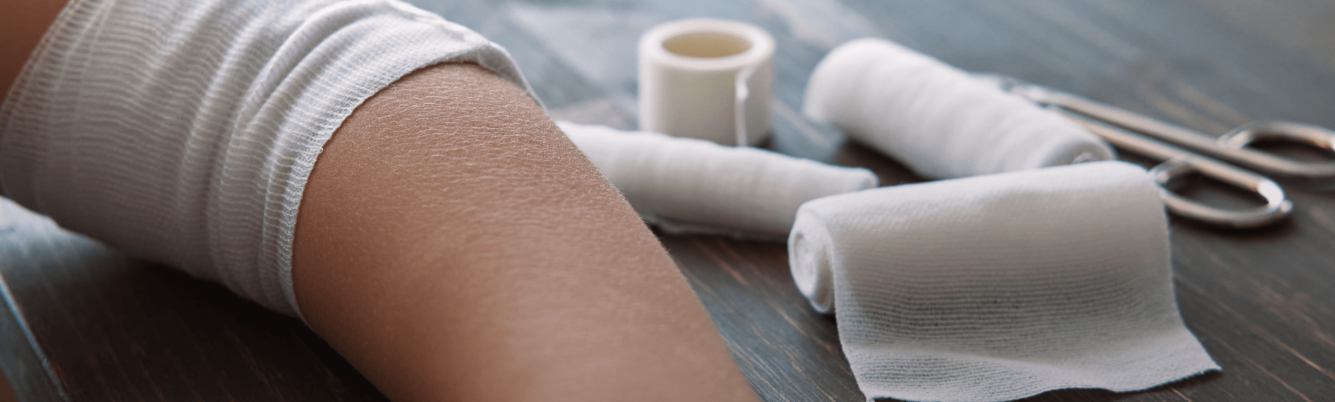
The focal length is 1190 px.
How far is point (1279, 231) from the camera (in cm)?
31.8
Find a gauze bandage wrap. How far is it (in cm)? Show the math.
Pixel: (709, 180)
Edges: (562, 130), (874, 186)
Size in pixels = sqrt((874 - 562)^2 + (186 - 130)^2) = 317 px
Physical size: about 8.4 cm
Distance from the camera = focal length * physical size / size in pixels = 1190 * 8.4 / 317 = 31.5 cm
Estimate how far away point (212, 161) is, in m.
0.24
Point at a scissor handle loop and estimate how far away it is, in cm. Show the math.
Pixel: (1215, 214)
Edges: (1150, 174), (1290, 212)
Size in pixels = sqrt((1290 - 1150)^2 + (212 - 174)^2) = 145 px
Physical size: about 3.9 cm
Distance from the camera = focal length * physical size / size in pixels = 1190 * 3.9 / 145 = 32.0 cm
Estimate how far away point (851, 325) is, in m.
0.27
